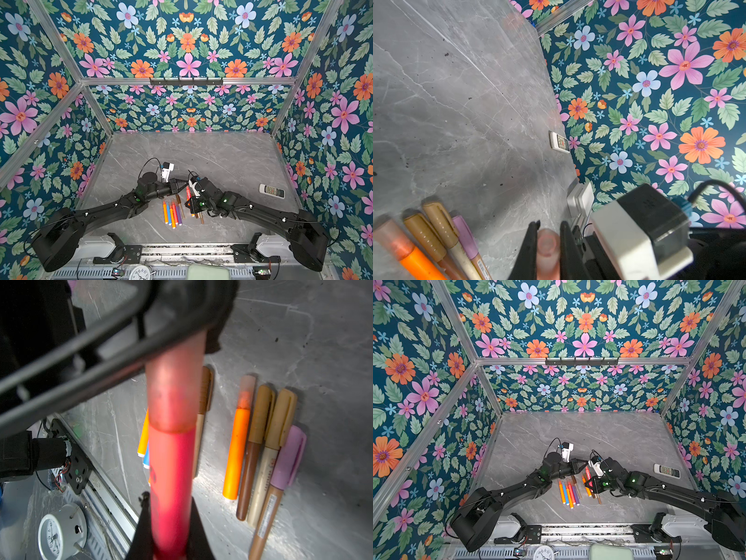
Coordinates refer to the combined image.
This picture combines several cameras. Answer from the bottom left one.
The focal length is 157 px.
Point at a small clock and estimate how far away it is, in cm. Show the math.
Position in the image: (62, 531)
Edges: (37, 536), (87, 527)
Apparent span = √((87 − 37)² + (536 − 527)²) = 51 px
True span ≈ 9.4 cm
Distance = focal length × true span ÷ apparent span = 157 × 9.4 ÷ 51 = 28.9 cm
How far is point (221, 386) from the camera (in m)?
0.20
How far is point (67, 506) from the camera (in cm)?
31.6
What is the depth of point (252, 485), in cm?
16.6
